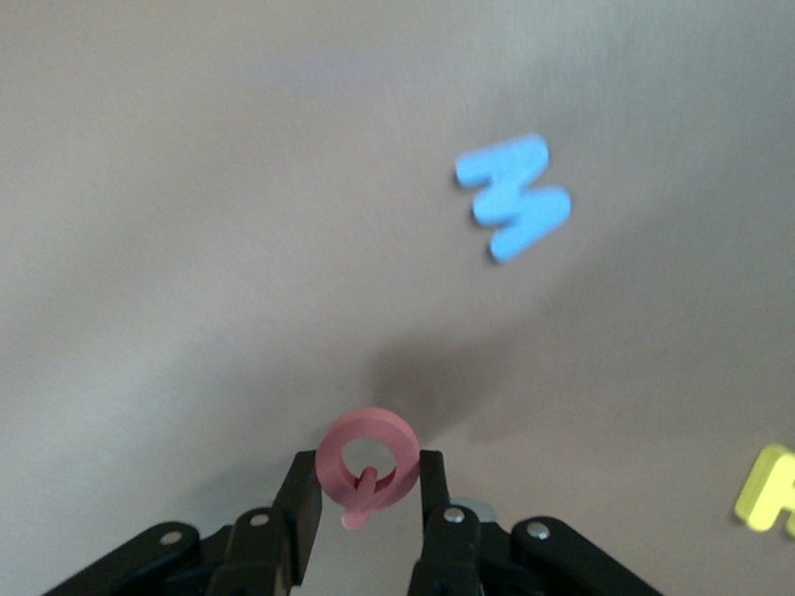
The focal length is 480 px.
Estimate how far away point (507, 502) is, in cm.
19.3
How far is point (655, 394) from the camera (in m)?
0.18
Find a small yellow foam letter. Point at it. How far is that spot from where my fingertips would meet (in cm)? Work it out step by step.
Where the fingertips would meet: at (368, 474), depth ≈ 16.4 cm
Small yellow foam letter: at (768, 491), depth ≈ 17.6 cm
Forward = object depth - fingertip depth = 17.6 - 16.4 = 1.2 cm
Right of the fingertips ≈ 14.6 cm
Down from the fingertips ≈ 1.1 cm
Total distance = sqrt(forward^2 + right^2 + down^2) = sqrt(1.2^2 + 14.6^2 + 1.1^2) = 14.7 cm
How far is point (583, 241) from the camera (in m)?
0.17
